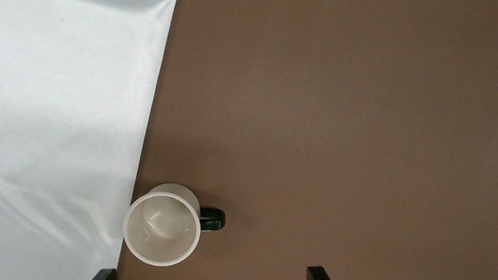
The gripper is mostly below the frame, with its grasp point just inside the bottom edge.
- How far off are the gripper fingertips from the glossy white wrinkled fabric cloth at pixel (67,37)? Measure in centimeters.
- 42.9 centimeters.
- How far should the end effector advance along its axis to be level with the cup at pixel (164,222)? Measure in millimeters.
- 305 millimeters.
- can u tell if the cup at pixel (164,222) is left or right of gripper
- Left.
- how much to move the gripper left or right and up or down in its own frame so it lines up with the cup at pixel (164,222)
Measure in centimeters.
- 8.9 centimeters left; 7.5 centimeters down.
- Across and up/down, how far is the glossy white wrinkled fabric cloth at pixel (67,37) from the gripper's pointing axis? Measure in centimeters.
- 22.2 centimeters left; 19.1 centimeters up.
